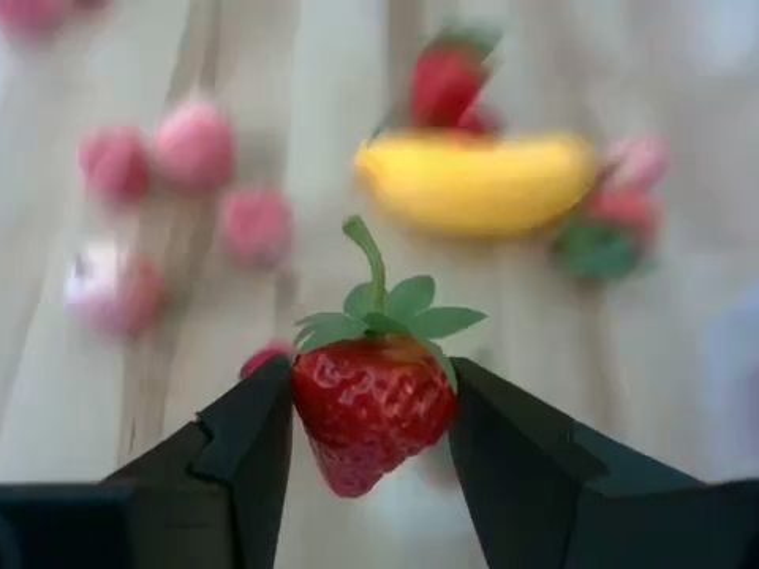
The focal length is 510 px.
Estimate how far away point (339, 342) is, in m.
0.100
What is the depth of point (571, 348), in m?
0.198
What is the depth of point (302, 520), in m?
0.167
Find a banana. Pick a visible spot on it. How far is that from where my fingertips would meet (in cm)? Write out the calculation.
Where the fingertips would meet: at (368, 379), depth ≈ 11.0 cm
Banana: at (468, 187), depth ≈ 19.0 cm
Forward = object depth − fingertip depth = 19.0 − 11.0 = 8.0 cm
Right of the fingertips ≈ 4.5 cm
Down from the fingertips ≈ -5.7 cm
Straight-line distance = √(forward² + right² + down²) = √(8.0² + 4.5² + (-5.7)²) = 10.8 cm
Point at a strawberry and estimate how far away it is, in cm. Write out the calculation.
Position in the image: (451, 76)
Opposite edges: (439, 125), (461, 29)
Size in pixels = √((461 − 439)² + (125 − 29)²) = 98 px
Physical size ≈ 4.4 cm
Depth = focal length × physical size / size in pixels = 510 × 4.4 / 98 = 22.9 cm
